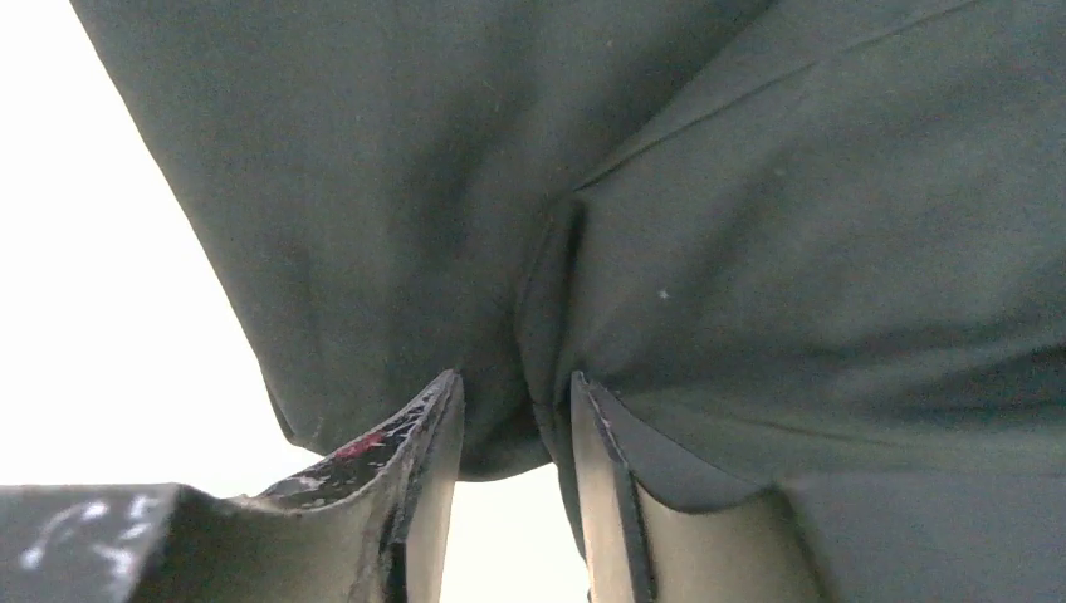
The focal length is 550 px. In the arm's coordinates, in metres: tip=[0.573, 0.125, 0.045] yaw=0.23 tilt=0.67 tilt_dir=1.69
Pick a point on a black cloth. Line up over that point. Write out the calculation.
Black cloth: pixel (708, 201)
Spot straight below the gripper: (519, 379)
Gap right in the picture: about 0.042 m
Gap up in the picture: about 0.049 m
Picture right, in the arm's axes = (cos(yaw), sin(yaw)) = (cos(0.23), sin(0.23)) = (0.974, 0.228)
Picture up, in the arm's axes = (-sin(yaw), cos(yaw)) = (-0.228, 0.974)
Move = gap right * picture right + gap up * picture up = 0.042 * (0.974, 0.228) + 0.049 * (-0.228, 0.974) = (0.030, 0.057) m
New position = tip + move = (0.573, 0.125) + (0.030, 0.057) = (0.603, 0.182) m
Distance to move = sqrt(0.030^2 + 0.057^2) = 0.064 m
Lined up before the move (within 0.02 m)? 0.064 >= 0.02, so no
